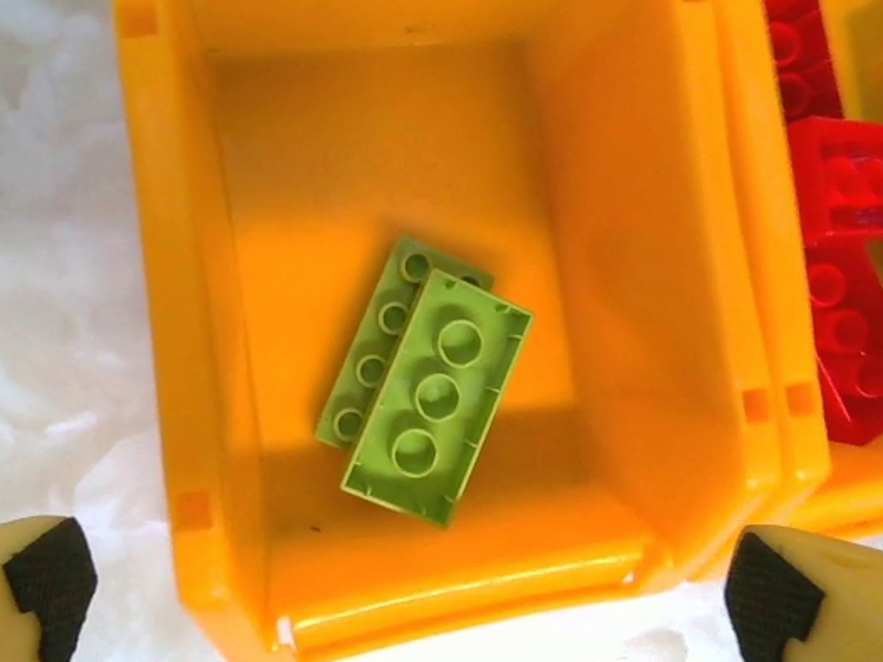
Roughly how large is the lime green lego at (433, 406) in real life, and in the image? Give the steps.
Real size ~ 6.4 cm
Edge pixels: (392, 508), (483, 289)
Apparent size = sqrt((483 - 392)**2 + (508 - 289)**2) = 237 px
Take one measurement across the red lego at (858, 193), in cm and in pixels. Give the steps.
Real size ~ 3.2 cm
Edge pixels: (851, 120), (863, 239)
Apparent size = sqrt((863 - 851)**2 + (239 - 120)**2) = 120 px
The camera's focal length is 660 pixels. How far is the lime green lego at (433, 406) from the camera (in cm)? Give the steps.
Depth = focal length * real size / apparent size = 660 * 6.4 / 237 = 17.8 cm
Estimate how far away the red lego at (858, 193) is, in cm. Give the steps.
Depth = focal length * real size / apparent size = 660 * 3.2 / 120 = 17.6 cm
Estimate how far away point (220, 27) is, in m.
0.175
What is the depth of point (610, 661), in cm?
21.1
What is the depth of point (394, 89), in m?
0.203
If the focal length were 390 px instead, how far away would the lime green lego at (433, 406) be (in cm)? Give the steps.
Depth = focal length * real size / apparent size = 390 * 6.4 / 237 = 10.5 cm
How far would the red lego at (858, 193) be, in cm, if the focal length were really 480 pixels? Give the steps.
Depth = focal length * real size / apparent size = 480 * 3.2 / 120 = 12.8 cm
